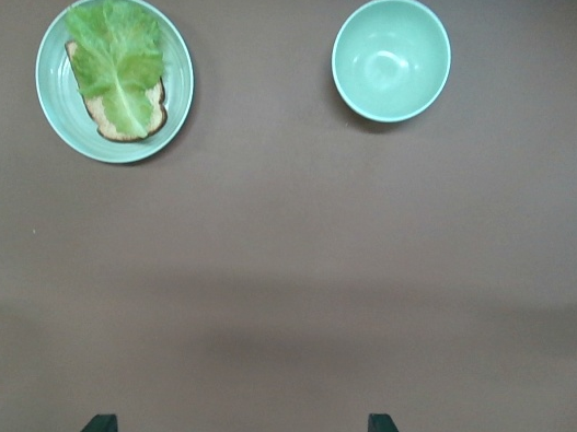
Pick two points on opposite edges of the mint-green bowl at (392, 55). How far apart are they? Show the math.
Actual size ≈ 13.5 cm
Edges: (332, 59), (450, 59)
Apparent size = 450 - 332 = 118 px
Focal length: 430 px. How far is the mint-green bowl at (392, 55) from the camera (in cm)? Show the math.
Depth = focal length * actual size / apparent size = 430 * 13.5 / 118 = 49.2 cm
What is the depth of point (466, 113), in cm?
53.5
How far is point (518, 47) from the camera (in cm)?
51.9
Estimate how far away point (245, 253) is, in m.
0.577
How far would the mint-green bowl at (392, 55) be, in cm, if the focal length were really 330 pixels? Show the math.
Depth = focal length * actual size / apparent size = 330 * 13.5 / 118 = 37.8 cm
